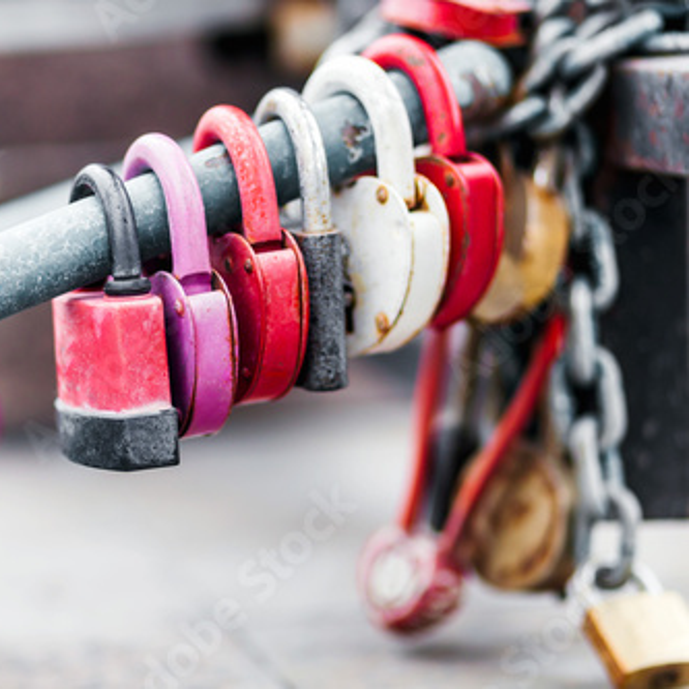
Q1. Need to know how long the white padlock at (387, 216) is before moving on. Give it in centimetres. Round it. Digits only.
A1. 10

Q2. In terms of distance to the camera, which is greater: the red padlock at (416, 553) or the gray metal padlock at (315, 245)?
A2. red padlock

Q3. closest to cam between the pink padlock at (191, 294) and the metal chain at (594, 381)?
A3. pink padlock

